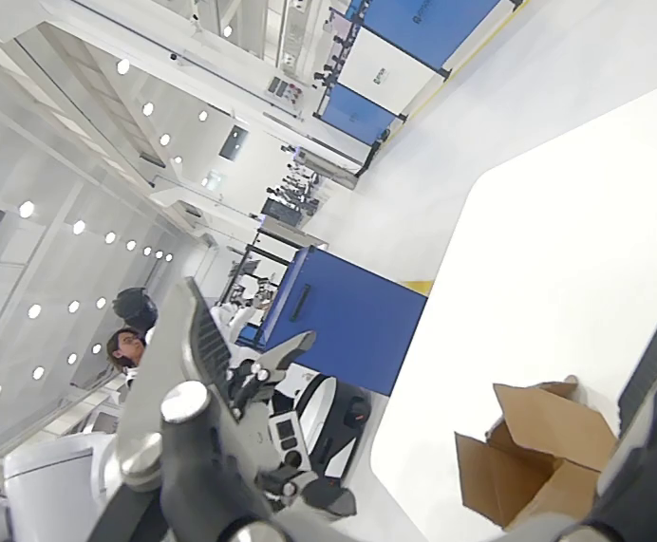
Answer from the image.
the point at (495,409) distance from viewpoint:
52.3 centimetres
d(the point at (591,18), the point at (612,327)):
264.1 centimetres
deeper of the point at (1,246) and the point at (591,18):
The point at (1,246)
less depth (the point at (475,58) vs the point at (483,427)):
The point at (483,427)
